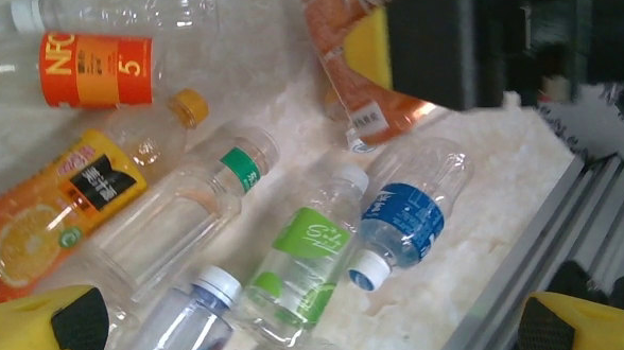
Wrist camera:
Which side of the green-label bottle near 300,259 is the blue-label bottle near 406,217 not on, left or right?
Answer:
Left.
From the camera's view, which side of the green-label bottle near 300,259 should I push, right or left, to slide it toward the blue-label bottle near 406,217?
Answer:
Left.
